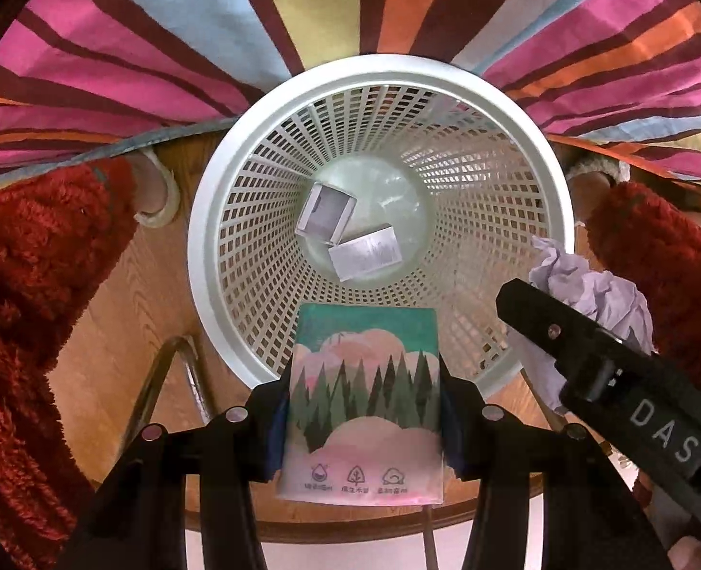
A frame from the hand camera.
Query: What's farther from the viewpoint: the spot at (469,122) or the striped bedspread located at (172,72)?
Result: The spot at (469,122) is the farther one.
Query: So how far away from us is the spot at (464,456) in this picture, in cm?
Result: It's roughly 6.4 cm from the lens.
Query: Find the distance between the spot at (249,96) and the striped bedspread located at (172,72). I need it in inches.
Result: ~2.7 in
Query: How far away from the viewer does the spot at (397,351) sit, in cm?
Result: Depth: 9.8 cm.
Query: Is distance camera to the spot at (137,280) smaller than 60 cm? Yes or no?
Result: Yes
